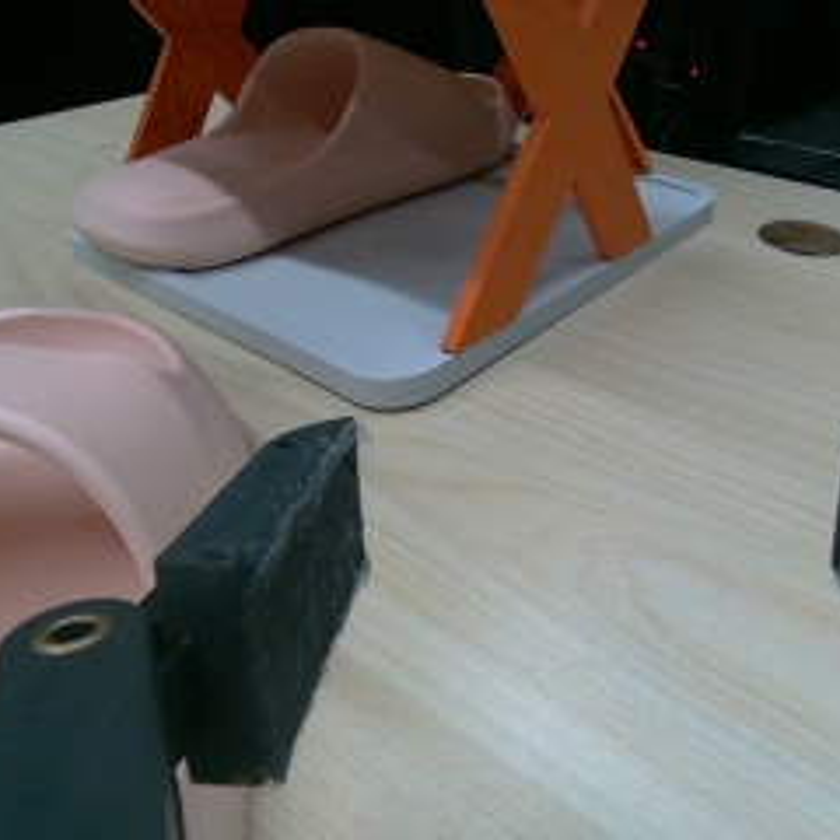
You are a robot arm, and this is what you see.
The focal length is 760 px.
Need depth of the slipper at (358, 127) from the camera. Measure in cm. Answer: 37.0 cm
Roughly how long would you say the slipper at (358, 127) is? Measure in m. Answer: 0.211 m
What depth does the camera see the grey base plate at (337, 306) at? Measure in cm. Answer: 30.9 cm
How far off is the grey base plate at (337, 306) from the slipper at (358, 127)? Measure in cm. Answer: 11.4 cm
